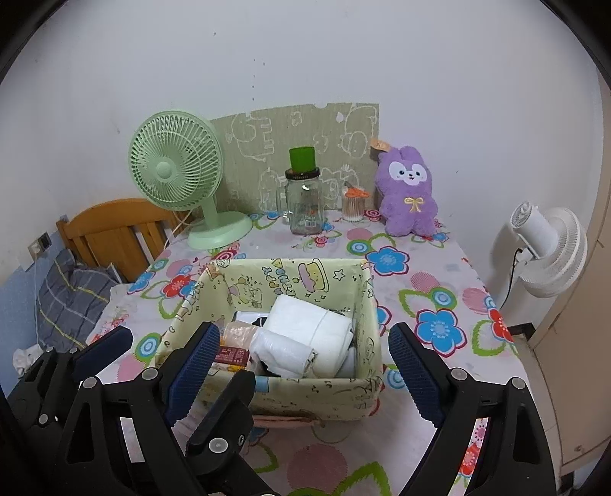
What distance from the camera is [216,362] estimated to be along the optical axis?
7.26 inches

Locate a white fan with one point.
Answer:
[549, 247]

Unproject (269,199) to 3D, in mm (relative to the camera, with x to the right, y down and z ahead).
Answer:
(-95, -171, 628)

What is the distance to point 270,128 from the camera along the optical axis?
0.514 metres

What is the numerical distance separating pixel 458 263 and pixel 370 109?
39.9 centimetres

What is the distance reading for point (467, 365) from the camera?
22.2 centimetres

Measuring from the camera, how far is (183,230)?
62.1 centimetres

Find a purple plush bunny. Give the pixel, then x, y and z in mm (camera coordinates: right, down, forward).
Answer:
(409,198), at (222, -132, 449)

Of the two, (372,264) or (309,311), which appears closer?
(309,311)

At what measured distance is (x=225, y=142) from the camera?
542 mm

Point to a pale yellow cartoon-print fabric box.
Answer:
[290, 396]

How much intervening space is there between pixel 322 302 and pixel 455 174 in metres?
0.534

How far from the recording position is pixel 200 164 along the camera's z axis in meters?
0.368

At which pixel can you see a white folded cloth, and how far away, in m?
[306, 327], 0.225 m

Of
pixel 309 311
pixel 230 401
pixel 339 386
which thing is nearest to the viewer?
pixel 230 401

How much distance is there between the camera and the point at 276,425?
17.6cm

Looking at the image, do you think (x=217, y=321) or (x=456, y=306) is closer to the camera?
(x=217, y=321)

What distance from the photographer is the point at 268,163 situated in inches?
22.47

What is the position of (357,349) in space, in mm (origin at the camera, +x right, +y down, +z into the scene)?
(54, 89, 221)

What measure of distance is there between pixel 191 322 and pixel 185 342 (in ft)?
0.082

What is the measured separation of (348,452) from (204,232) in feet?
1.758
